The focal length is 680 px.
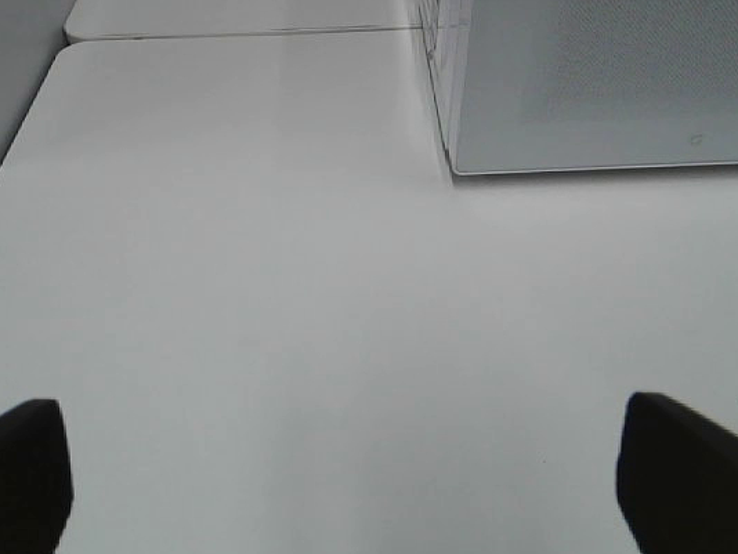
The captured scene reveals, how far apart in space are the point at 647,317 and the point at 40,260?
331 mm

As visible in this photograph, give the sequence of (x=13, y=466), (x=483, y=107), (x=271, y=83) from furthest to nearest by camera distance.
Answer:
1. (x=271, y=83)
2. (x=483, y=107)
3. (x=13, y=466)

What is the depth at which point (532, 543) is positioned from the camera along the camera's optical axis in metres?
0.28

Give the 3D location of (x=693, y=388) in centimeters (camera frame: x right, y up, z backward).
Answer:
(14.7, -5.1, -31.8)

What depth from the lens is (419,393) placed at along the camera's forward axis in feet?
1.06

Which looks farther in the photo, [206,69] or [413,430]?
[206,69]

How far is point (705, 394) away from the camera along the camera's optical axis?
12.43 inches

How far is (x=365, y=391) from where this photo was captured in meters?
0.33

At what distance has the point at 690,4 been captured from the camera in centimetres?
33.4

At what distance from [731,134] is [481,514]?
258 mm

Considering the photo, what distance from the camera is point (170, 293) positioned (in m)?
0.37

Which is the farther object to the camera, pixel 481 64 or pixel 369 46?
pixel 369 46

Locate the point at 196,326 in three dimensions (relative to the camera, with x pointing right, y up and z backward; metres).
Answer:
(-0.090, -0.026, -0.354)

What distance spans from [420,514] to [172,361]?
0.14 m

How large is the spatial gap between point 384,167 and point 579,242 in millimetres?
126

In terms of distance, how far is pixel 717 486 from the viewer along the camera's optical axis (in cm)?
9.6

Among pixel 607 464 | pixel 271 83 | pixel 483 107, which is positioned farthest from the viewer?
pixel 271 83

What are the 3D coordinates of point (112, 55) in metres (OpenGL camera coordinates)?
(-0.199, 0.172, -0.525)

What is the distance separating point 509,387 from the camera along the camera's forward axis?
0.32 m

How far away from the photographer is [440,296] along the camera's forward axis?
0.36m

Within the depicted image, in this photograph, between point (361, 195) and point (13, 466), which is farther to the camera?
point (361, 195)

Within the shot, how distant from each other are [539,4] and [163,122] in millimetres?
266

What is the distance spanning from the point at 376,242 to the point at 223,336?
101mm
